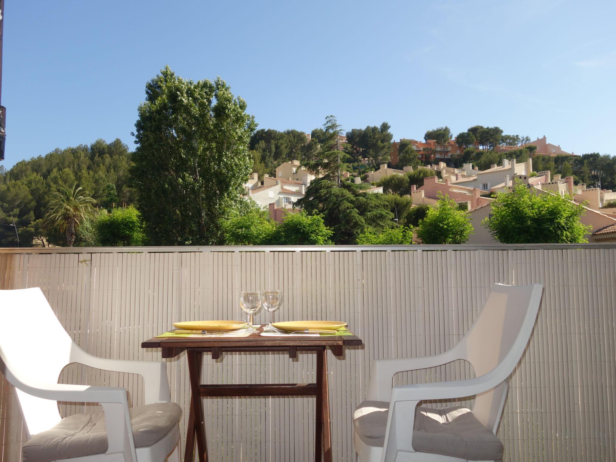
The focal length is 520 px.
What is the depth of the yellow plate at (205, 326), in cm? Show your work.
Edges: (173, 325), (246, 325)
Physical size: about 23.3 cm
Size in the image = 246 - 173 = 73 px
Distance from the camera = focal length * physical size / size in the image = 520 * 23.3 / 73 = 166.0 cm
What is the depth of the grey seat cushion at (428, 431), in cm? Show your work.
Edges: (352, 421), (502, 444)
Physical size: about 40.4 cm
Size in the image = sqrt((502 - 352)^2 + (444 - 421)^2) = 152 px
Distance from the camera = focal length * physical size / size in the image = 520 * 40.4 / 152 = 138.2 cm
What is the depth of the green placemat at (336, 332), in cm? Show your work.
Edges: (318, 332), (352, 332)
Physical size: about 10.9 cm
Size in the image = 352 - 318 = 34 px
Distance from the camera = focal length * physical size / size in the image = 520 * 10.9 / 34 = 166.7 cm
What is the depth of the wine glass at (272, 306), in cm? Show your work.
Edges: (270, 290), (270, 325)
Physical size: about 12.0 cm
Size in the image = 325 - 290 = 35 px
Distance from the camera = focal length * physical size / size in the image = 520 * 12.0 / 35 = 178.3 cm
